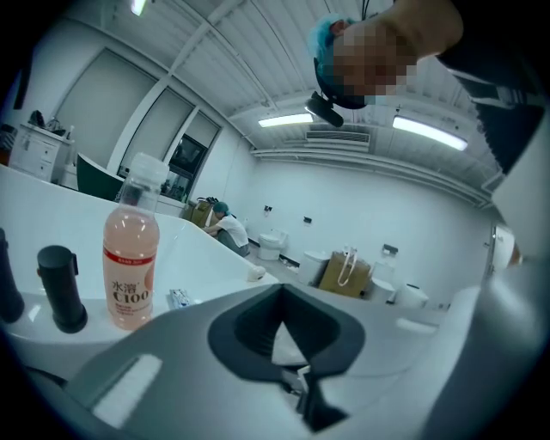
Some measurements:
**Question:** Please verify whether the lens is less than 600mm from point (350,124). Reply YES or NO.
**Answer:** NO

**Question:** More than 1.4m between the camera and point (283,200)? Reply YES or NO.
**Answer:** YES

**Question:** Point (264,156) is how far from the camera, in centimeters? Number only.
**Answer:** 347.5

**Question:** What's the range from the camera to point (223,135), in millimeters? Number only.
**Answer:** 2570

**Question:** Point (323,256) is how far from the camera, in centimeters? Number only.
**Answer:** 186.9

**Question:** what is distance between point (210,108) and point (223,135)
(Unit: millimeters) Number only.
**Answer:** 660

